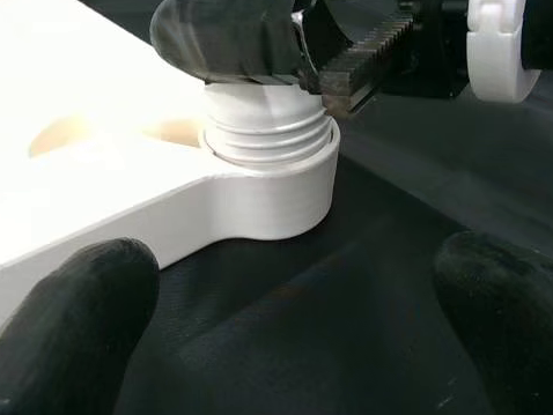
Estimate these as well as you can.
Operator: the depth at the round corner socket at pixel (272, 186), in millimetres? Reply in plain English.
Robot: The range from the camera to the round corner socket at pixel (272, 186) is 181 mm.
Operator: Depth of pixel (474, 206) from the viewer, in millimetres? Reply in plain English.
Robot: Pixel (474, 206) lies at roughly 226 mm from the camera.
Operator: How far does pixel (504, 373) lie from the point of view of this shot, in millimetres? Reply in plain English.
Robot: Pixel (504, 373) sits 78 mm from the camera.
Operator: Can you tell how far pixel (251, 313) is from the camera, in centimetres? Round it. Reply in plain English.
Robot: Looking through the camera, pixel (251, 313) is about 17 cm away.
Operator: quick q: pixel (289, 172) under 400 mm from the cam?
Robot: yes
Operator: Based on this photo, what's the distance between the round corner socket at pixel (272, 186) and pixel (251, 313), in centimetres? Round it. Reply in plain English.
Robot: From the round corner socket at pixel (272, 186) to pixel (251, 313) it is 5 cm.
